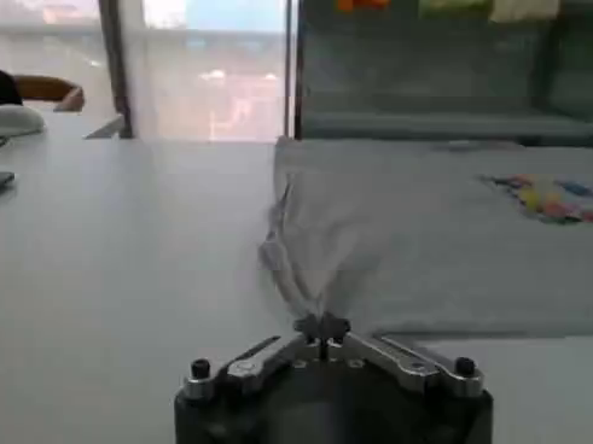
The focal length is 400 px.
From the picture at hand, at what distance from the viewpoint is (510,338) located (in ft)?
0.787

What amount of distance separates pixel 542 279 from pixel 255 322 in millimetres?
224

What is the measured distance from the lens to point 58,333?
0.239m

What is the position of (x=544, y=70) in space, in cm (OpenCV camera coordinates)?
(91.7, -56.1, 147.2)

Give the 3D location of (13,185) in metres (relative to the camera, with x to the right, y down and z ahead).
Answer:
(-0.332, -0.043, 0.464)

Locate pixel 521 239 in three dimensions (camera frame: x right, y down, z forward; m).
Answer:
(0.205, 0.016, 0.361)

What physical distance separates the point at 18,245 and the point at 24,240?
0.010 m

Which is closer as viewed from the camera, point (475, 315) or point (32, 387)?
point (32, 387)

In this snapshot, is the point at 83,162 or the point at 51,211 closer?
the point at 51,211

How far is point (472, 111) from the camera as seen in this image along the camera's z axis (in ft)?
5.046

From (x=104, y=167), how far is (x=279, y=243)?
0.326 meters

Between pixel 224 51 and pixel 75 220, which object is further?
pixel 224 51

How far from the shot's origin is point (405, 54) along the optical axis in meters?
1.443

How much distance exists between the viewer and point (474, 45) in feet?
4.743

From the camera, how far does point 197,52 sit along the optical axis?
1.625m

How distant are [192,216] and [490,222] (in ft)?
0.963

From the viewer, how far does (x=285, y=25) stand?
153.9cm

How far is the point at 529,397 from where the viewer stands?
20.5 cm

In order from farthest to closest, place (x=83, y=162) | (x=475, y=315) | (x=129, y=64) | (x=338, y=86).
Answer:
1. (x=129, y=64)
2. (x=338, y=86)
3. (x=83, y=162)
4. (x=475, y=315)

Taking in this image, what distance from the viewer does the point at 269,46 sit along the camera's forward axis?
1613 mm

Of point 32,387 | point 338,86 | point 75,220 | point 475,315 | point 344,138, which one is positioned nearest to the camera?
point 32,387

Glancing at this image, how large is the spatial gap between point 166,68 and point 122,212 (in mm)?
1435

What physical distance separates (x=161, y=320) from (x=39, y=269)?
0.411 ft
